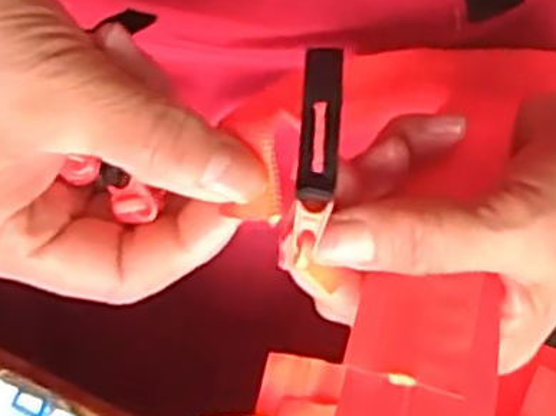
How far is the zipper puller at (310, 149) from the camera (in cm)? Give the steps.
Edges: (330, 48), (303, 272)
Physical size ≈ 6.5 cm
Apparent size = √((330 − 303)² + (272 − 48)²) = 226 px
Focal length ≈ 870 px
Depth = focal length × physical size / apparent size = 870 × 6.5 / 226 = 25.0 cm
